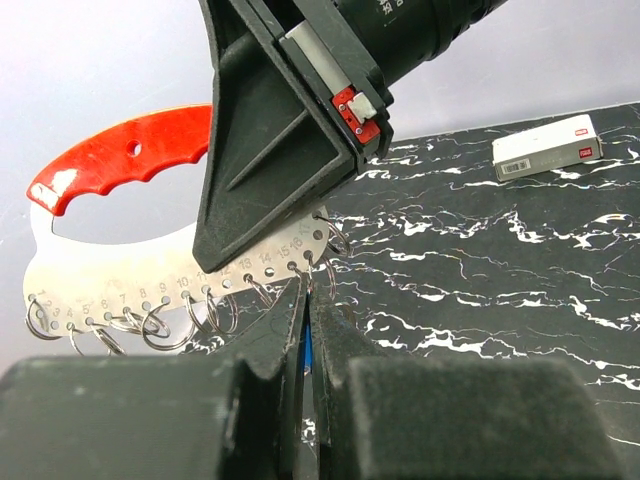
Tell me the distance from the camera to the spot at (227, 277). I need it in millimeters. -> 165 millimeters
Check whether the distance from the camera to the spot at (184, 461) is below 10 millimeters. Yes or no? -> no
How far into the scene is the spot at (248, 133), counting from the camera (millimeters)? -> 144 millimeters
what is distance of the spot at (241, 177) to the camera
I need it in millimeters. -> 146 millimeters
What is the true 3D distance from the spot at (61, 191) to the spot at (241, 177) (millimeters)? -> 88 millimeters
Depth reading at the spot at (456, 204) (millimeters)? -> 537 millimeters
Of the two, the spot at (61, 191) and the spot at (348, 50), which one is farther back? -> the spot at (61, 191)
